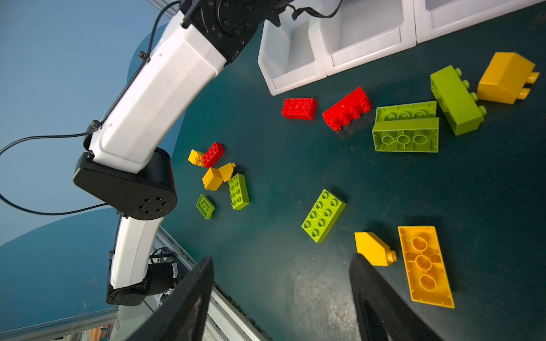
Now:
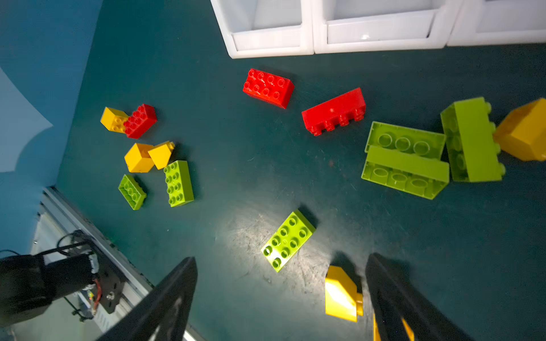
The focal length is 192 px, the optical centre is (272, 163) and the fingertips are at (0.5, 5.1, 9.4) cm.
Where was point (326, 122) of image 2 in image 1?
[340, 115]
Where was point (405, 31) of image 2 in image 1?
[385, 43]
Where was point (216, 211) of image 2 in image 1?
[266, 207]
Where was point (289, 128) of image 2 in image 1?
[317, 132]
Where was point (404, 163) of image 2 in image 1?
[403, 125]
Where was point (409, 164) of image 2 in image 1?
[407, 125]
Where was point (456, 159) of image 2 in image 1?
[450, 116]
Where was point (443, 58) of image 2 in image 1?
[418, 51]
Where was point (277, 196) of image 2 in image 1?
[312, 185]
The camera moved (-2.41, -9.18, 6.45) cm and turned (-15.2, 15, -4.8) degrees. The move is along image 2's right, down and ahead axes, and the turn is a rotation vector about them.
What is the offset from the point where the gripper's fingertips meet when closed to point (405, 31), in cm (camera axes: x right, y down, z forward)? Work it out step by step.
In image 1: (385, 43)
Lens distortion: small
Corrected for the turn = (385, 43) rotated by (15.2, -15, 4.8) degrees = (353, -10)
Disparity in x = 353 - 405 = -52 px
Pixels from centre = 353 - 272 = 81 px
Depth = (focal length * move right - pixels from centre * move ahead) / disparity = (192 * (-2.41) - 81 * 6.45) / (-52) = (-462.72 - 522.45) / (-52) = -985.17 / (-52) = 18.9 cm
Right of the camera ~ 13.2 cm
Down from the camera ~ -12.1 cm
Offset = (right, down, depth) - fingertips = (13.2, -12.1, 18.9) - (0.5, 5.1, 9.4) = (12.7, -17.2, 9.5) cm
Between the fingers? no
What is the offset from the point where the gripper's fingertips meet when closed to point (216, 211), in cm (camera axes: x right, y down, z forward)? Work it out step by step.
In image 1: (266, 207)
Lens distortion: small
Corrected for the turn = (266, 207) rotated by (15.2, -15, 4.8) degrees = (213, 153)
Disparity in y = 153 - 211 = -58 px
Pixels from centre = 153 - 163 = -10 px
Depth = (focal length * move down - pixels from centre * move ahead) / disparity = (192 * (-9.18) - (-10) * 6.45) / (-58) = (-1762.56 - (-64.5)) / (-58) = -1698.06 / (-58) = 29.3 cm
Right of the camera ~ -8.5 cm
Down from the camera ~ 6.9 cm
Offset = (right, down, depth) - fingertips = (-8.5, 6.9, 29.3) - (0.5, 5.1, 9.4) = (-9.0, 1.8, 19.9) cm
Between the fingers? no
